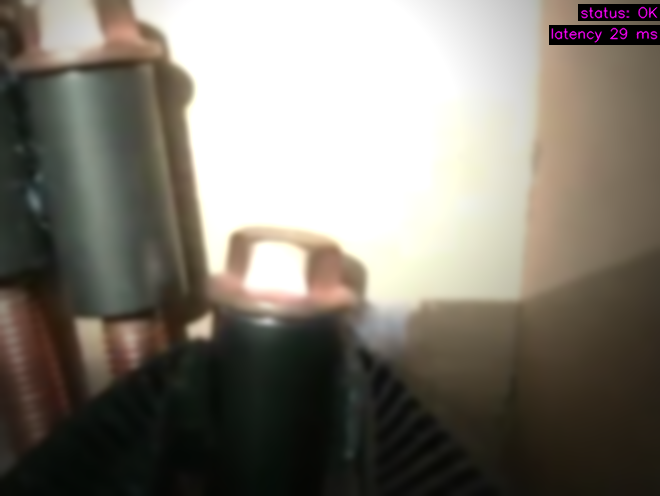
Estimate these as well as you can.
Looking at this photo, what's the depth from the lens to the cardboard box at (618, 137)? Its depth is about 10.6 centimetres.
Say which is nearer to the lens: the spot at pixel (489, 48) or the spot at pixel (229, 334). Looks like the spot at pixel (229, 334).
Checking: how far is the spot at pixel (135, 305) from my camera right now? Maybe 11.7 centimetres.
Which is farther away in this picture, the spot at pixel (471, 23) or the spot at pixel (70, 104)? Probably the spot at pixel (471, 23).
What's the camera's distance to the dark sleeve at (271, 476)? I'd say 11.3 centimetres.
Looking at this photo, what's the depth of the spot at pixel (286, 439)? I'd estimate 11.3 centimetres.
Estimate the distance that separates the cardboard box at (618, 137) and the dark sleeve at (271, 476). Close to 6.3 centimetres.
